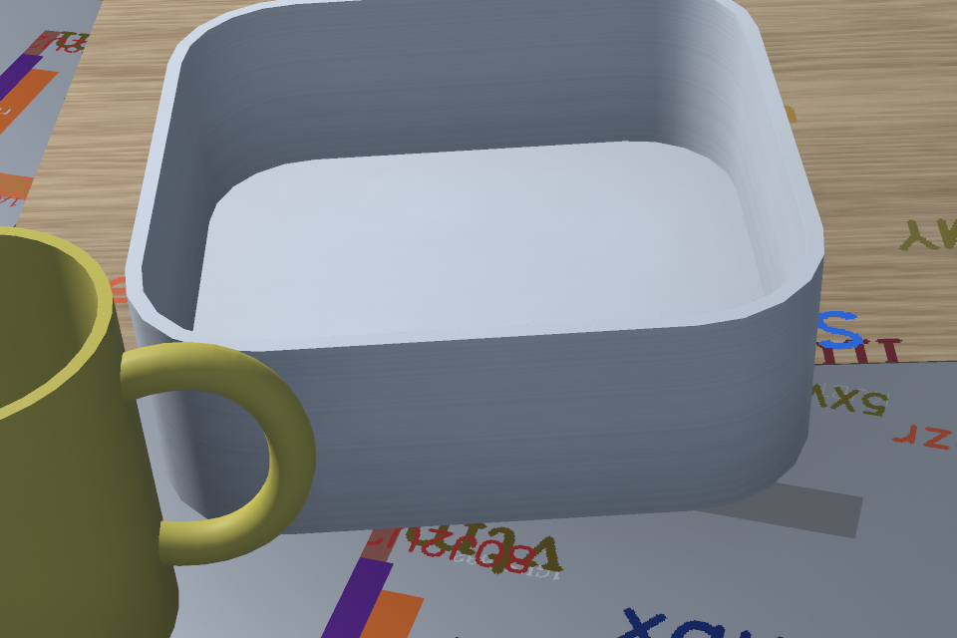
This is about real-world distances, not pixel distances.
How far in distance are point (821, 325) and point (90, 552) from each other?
0.212 metres

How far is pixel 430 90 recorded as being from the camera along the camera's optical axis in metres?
0.532

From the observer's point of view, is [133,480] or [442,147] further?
[442,147]

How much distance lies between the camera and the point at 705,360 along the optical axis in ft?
1.290

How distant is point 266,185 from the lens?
1.758ft

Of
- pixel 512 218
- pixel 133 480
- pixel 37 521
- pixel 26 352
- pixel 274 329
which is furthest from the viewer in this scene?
pixel 512 218

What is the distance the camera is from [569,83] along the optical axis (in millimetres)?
532

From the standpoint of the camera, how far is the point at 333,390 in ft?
1.294

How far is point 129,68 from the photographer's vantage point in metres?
0.602

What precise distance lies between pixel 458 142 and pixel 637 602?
19.1 centimetres

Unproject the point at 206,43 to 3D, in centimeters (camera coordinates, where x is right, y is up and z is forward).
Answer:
(-7.8, 7.9, 50.4)

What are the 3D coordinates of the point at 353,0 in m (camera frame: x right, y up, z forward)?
(-0.037, 0.093, 0.512)

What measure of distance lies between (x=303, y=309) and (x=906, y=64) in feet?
0.743

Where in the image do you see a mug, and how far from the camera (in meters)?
(96, 459), 0.352 meters

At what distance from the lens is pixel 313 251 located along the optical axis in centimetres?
50.8

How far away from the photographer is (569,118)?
0.540m

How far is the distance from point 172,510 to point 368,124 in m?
0.157

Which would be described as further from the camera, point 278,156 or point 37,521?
point 278,156
